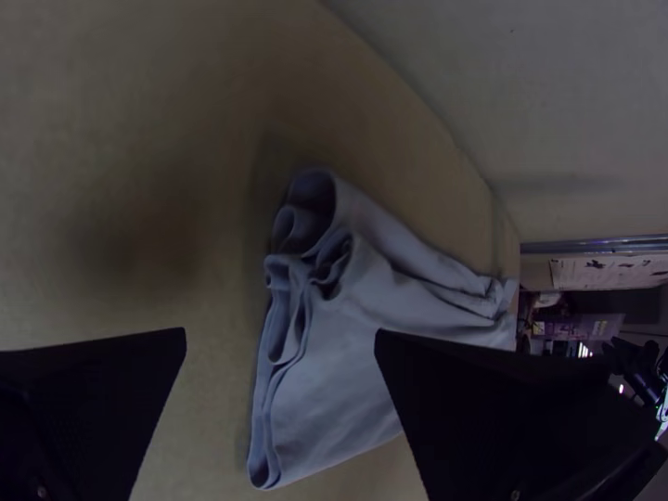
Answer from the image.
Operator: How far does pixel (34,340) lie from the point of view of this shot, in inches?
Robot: 3.3 inches, roughly.
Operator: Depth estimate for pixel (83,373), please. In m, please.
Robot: Pixel (83,373) sits about 0.043 meters away.
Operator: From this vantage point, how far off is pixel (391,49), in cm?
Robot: Somewhere near 29.7 centimeters.
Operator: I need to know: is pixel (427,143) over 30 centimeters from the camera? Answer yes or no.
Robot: Yes
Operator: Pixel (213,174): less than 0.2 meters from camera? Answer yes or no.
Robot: Yes
